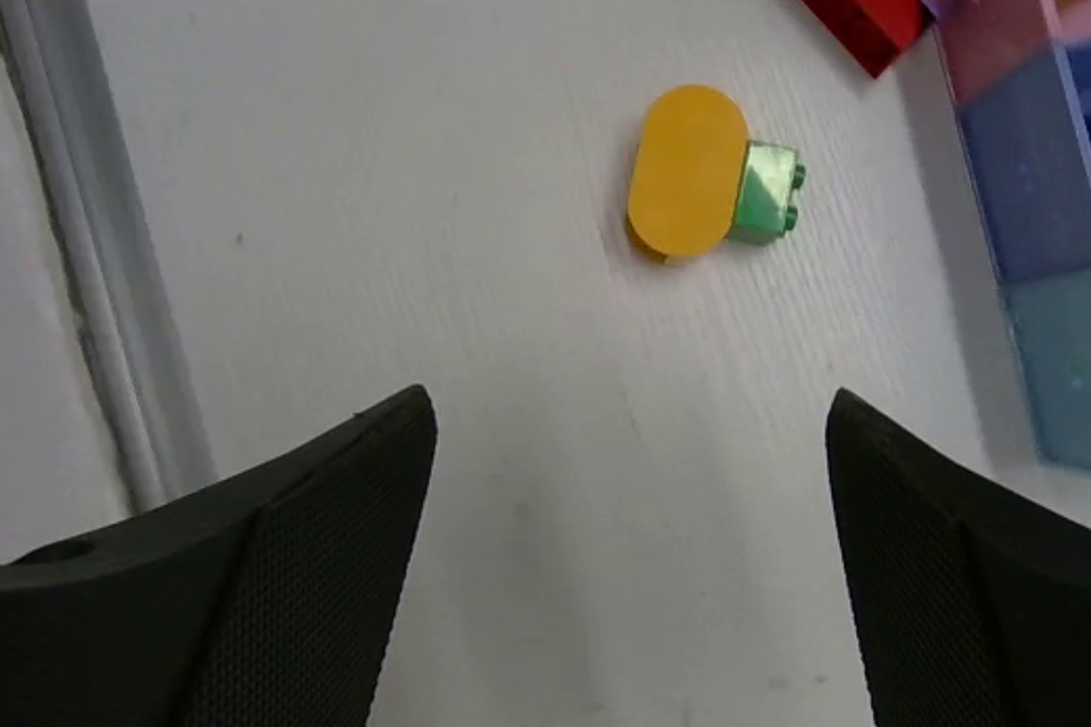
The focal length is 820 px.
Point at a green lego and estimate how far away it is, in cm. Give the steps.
Position in the image: (767, 212)
Edges: (759, 242), (779, 148)
Size in the image = √((779 − 759)² + (242 − 148)²) = 96 px
Physical size ≈ 3.5 cm
Distance from the camera = focal length × physical size / size in the image = 820 × 3.5 / 96 = 29.9 cm
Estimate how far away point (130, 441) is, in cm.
30.2
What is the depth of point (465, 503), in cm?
31.2
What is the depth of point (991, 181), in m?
0.32
